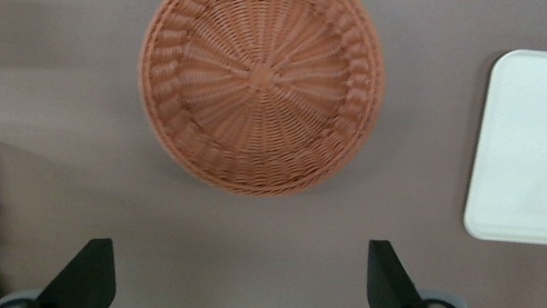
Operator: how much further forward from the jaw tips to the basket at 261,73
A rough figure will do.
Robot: 40 centimeters along the approach axis.
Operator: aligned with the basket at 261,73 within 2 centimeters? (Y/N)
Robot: N
